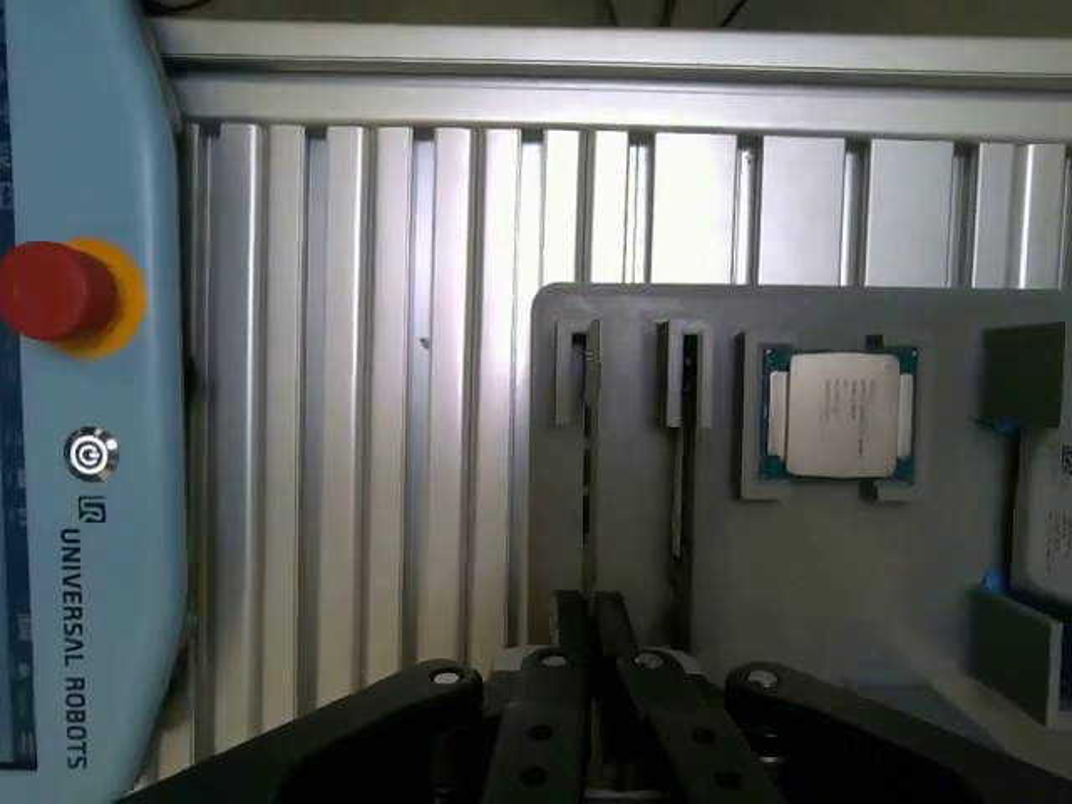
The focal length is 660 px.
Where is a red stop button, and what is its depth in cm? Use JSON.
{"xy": [57, 292], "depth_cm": 18.6}
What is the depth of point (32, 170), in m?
0.20
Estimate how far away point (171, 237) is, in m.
0.21
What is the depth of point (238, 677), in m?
0.25
